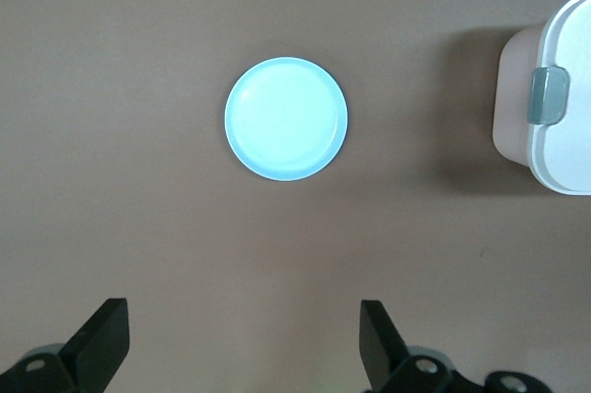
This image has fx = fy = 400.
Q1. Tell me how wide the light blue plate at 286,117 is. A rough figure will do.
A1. Roughly 187 millimeters.

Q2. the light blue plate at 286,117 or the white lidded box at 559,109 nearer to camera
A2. The white lidded box.

